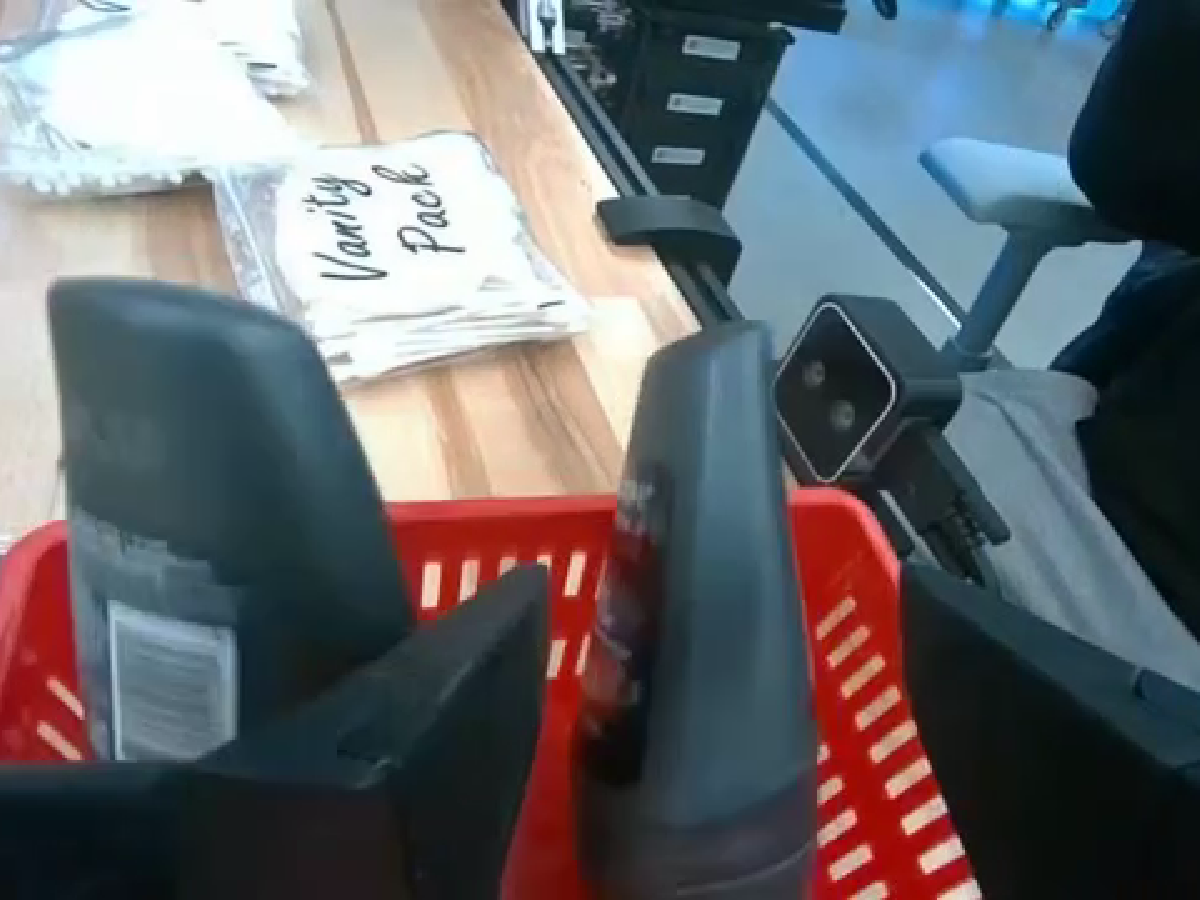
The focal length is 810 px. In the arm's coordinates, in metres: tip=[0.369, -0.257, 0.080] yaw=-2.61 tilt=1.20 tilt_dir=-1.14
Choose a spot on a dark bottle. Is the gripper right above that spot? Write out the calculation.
Dark bottle: pixel (703, 601)
Going straight down, the gripper lands at: (737, 599)
Gap right in the image ≈ -0.008 m
Gap up in the image ≈ -0.008 m
Image right, in the arm's axes = (cos(yaw), sin(yaw)) = (cos(-2.61), sin(-2.61)) = (-0.862, -0.507)
Image up, in the arm's axes = (-sin(yaw), cos(yaw)) = (0.507, -0.862)
Move = gap right × image right + gap up × image up = -0.008 × (-0.862, -0.507) + (-0.008) × (0.507, -0.862) = (0.003, 0.011) m
Target = tip + move = (0.369, -0.257) + (0.003, 0.011) = (0.372, -0.246) m
Length of the move = √(0.003² + 0.011²) = 0.011 m
Lined up (within 0.02 m)? 0.011 < 0.02, so yes
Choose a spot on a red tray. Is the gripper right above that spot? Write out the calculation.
Red tray: pixel (843, 541)
Going straight down, the gripper lands at: (737, 599)
Gap right in the image ≈ 0.037 m
Gap up in the image ≈ 0.048 m
Image right, in the arm's axes = (cos(yaw), sin(yaw)) = (cos(-2.61), sin(-2.61)) = (-0.862, -0.507)
Image up, in the arm's axes = (-sin(yaw), cos(yaw)) = (0.507, -0.862)
Move = gap right × image right + gap up × image up = 0.037 × (-0.862, -0.507) + 0.048 × (0.507, -0.862) = (-0.008, -0.060) m
Target = tip + move = (0.369, -0.257) + (-0.008, -0.060) = (0.361, -0.317) m
Length of the move = √((-0.008)² + (-0.060)²) = 0.061 m
Lined up (within 0.02 m)? 0.061 ≥ 0.02, so no
